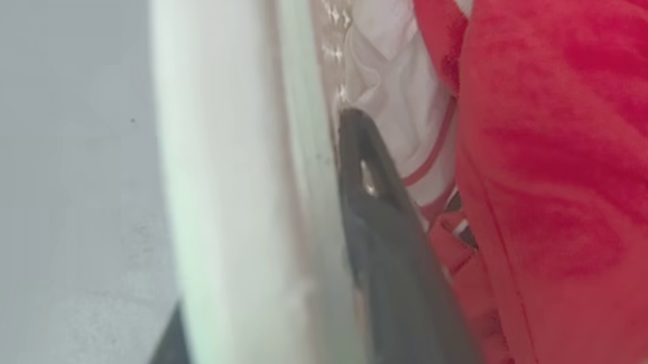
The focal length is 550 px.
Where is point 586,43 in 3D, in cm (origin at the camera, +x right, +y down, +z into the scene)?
(7.5, -3.9, 15.1)

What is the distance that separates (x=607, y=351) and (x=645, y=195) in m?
0.044

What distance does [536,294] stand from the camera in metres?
0.155

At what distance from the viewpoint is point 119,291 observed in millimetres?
253

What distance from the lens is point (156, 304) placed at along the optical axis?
0.823 feet

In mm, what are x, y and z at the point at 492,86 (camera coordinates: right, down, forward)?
(47, -27, 153)

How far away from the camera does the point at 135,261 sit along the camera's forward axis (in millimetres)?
250

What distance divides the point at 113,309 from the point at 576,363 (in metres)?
0.189

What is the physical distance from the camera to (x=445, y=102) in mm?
183

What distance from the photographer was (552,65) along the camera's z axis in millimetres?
149

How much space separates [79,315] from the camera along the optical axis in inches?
10.14

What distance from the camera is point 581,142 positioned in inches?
6.02

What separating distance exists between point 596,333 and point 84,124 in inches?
8.20

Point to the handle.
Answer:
(213, 43)
